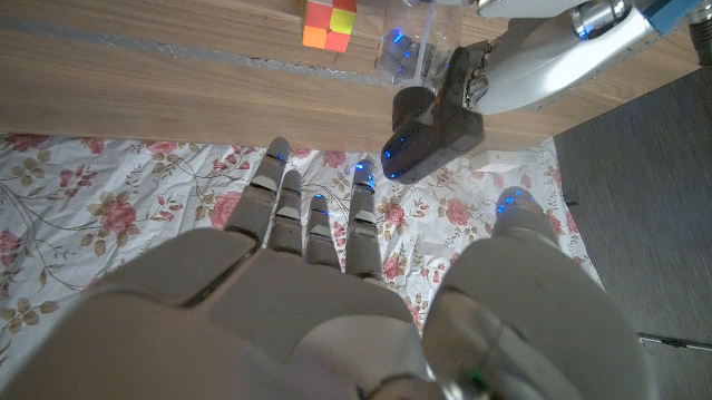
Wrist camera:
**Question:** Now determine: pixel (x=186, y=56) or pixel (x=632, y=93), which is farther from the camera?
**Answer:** Pixel (x=632, y=93) is more distant.

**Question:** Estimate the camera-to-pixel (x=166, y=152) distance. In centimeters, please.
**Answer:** 53.3 centimetres, roughly.

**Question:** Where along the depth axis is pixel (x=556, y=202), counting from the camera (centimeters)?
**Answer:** Maybe 80.8 centimetres.

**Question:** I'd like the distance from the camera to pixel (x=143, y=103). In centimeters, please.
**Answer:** About 41.2 centimetres from the camera.

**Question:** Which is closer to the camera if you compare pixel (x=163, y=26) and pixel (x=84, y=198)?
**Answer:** Should be pixel (x=163, y=26).

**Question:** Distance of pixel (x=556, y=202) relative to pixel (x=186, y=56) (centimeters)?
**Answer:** roughly 101.7 centimetres

